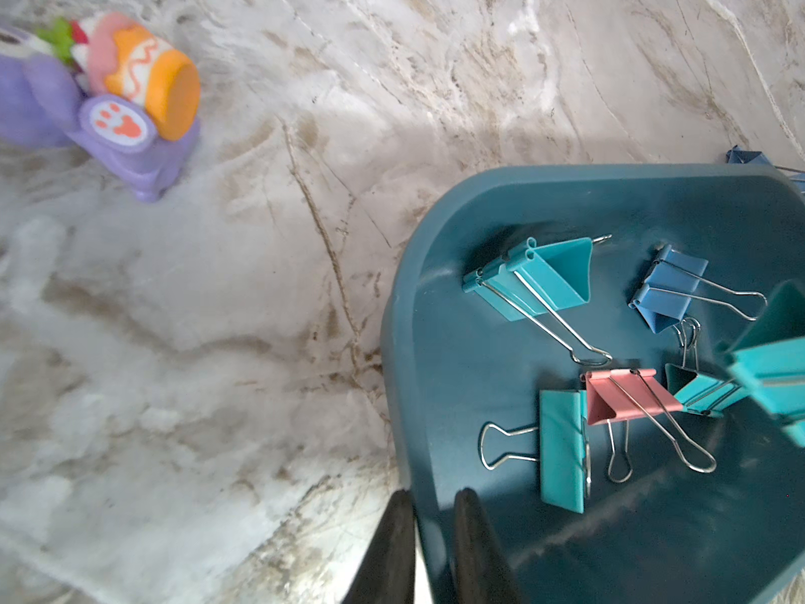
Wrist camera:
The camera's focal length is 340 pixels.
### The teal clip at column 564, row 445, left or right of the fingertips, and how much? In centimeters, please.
5.9 centimeters right

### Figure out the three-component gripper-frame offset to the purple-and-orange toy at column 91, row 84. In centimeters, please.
9.5 centimeters left, 9.8 centimeters up, 4.8 centimeters forward

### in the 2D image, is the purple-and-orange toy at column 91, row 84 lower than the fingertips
no

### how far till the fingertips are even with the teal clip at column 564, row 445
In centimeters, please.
5.3 centimeters

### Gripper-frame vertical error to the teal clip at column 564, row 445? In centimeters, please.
3.6 centimeters down

